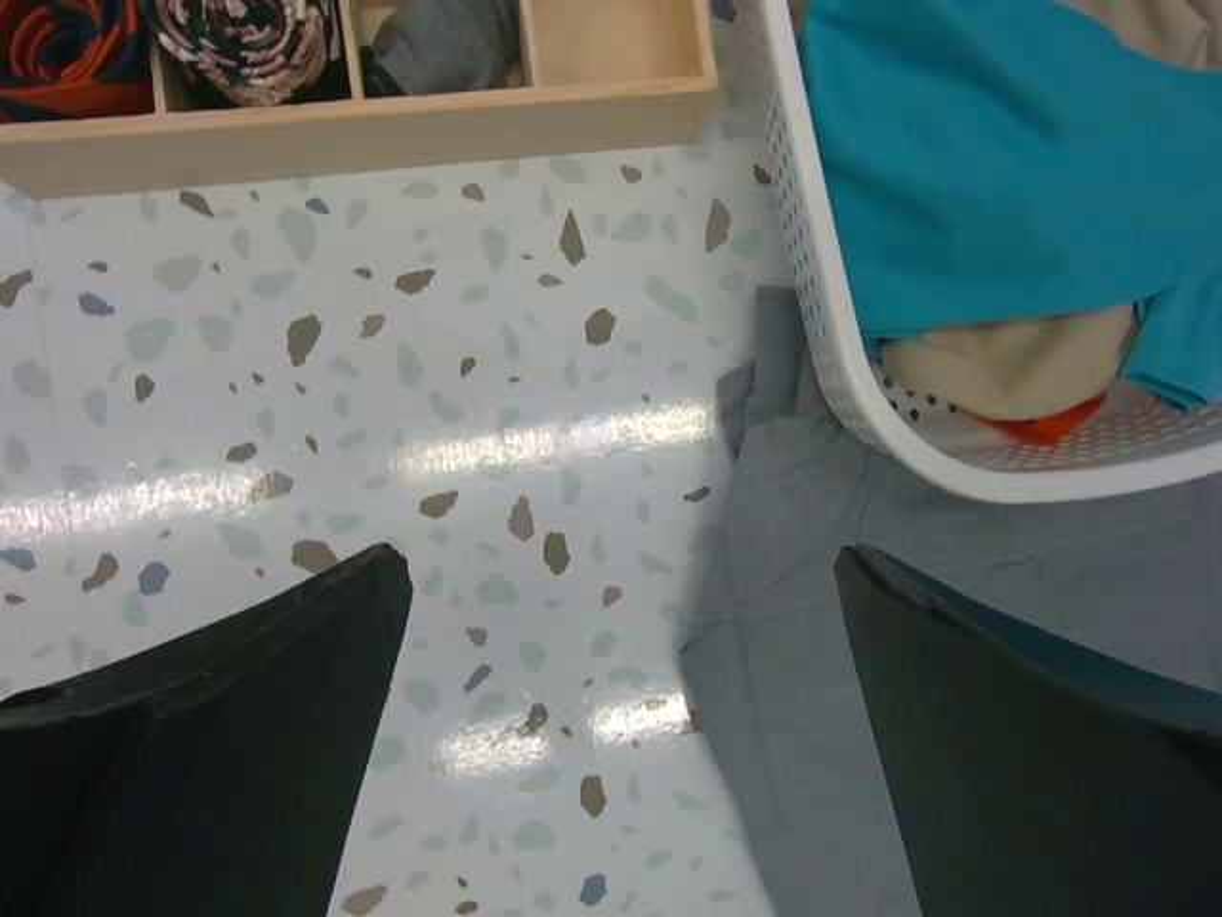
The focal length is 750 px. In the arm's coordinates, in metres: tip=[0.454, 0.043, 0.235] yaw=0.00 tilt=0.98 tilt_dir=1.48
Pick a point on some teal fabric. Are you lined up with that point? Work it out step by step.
Teal fabric: at (1024, 170)
Going straight down, the gripper lands at: (564, 551)
Offset right in the image ≈ 0.167 m
Offset up in the image ≈ 0.146 m
Image right, in the arm's axes = (cos(yaw), sin(yaw)) = (cos(0.00), sin(0.00)) = (1.000, 0.000)
Image up, in the arm's axes = (-sin(yaw), cos(yaw)) = (0.000, 1.000)
Move = offset right × image right + offset up × image up = 0.167 × (1.000, 0.000) + 0.146 × (0.000, 1.000) = (0.167, 0.146) m
Target = tip + move = (0.454, 0.043) + (0.167, 0.146) = (0.621, 0.189) m
Distance to move = √(0.167² + 0.146²) = 0.222 m
Lined up (within 0.02 m)? 0.222 ≥ 0.02, so no
